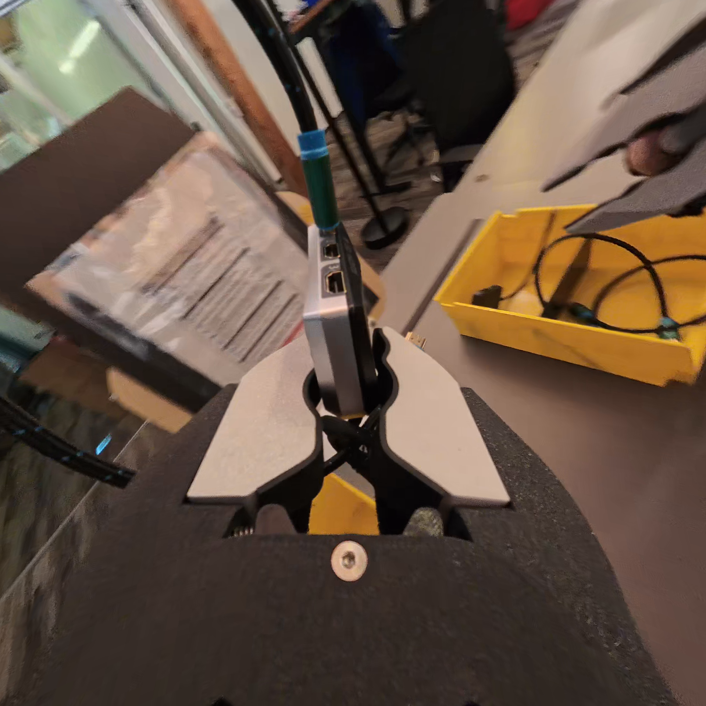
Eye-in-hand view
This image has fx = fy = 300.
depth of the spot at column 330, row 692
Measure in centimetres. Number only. 3.7
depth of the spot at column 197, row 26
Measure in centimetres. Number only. 205.1
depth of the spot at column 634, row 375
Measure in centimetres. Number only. 36.0
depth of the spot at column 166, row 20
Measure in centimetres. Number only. 321.8
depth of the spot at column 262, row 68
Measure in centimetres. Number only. 415.6
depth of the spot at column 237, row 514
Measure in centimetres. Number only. 6.0
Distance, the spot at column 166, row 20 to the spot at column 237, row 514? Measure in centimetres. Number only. 522.2
